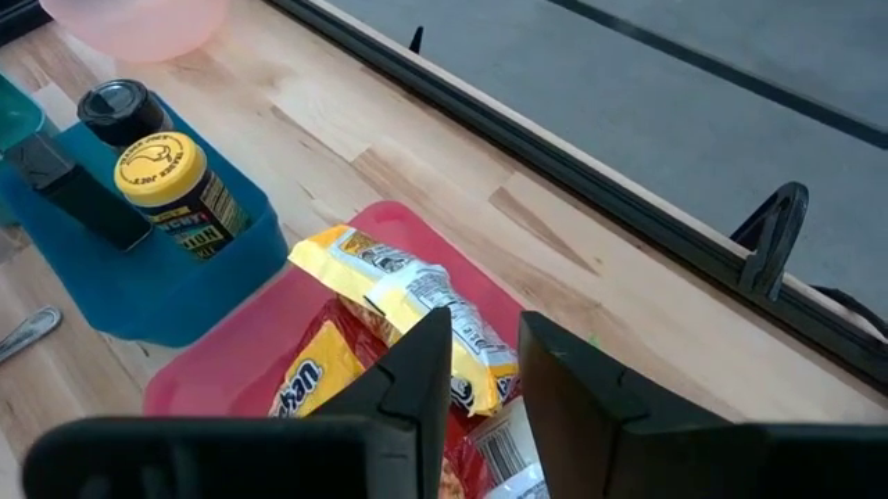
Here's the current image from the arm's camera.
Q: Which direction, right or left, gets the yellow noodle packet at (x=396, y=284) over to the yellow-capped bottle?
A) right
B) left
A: B) left
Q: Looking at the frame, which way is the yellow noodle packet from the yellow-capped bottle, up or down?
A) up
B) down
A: B) down
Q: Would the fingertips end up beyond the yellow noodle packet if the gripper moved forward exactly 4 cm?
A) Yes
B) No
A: B) No
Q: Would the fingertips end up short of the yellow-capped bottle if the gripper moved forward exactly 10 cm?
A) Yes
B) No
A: A) Yes
